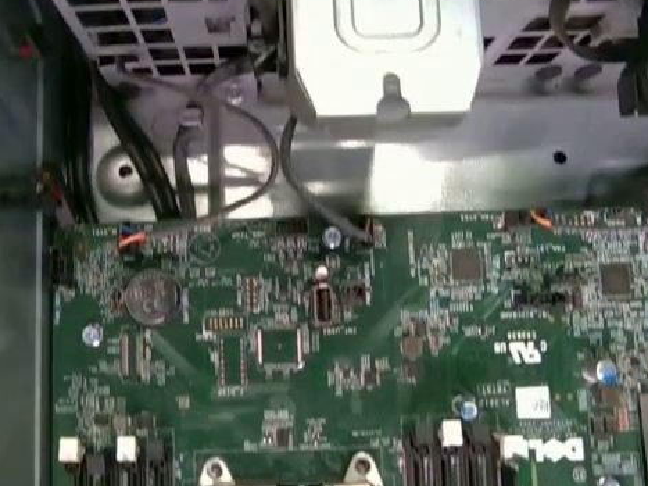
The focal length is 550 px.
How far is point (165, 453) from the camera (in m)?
0.200
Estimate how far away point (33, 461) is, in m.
0.201
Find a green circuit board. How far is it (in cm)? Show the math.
Position in the image: (271, 347)
Edges: (53, 404), (637, 404)
Span in pixels = 637 − 53 = 584 px
True span ≈ 22.4 cm
Distance = focal length × true span / span in pixels = 550 × 22.4 / 584 = 21.1 cm
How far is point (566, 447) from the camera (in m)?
0.206
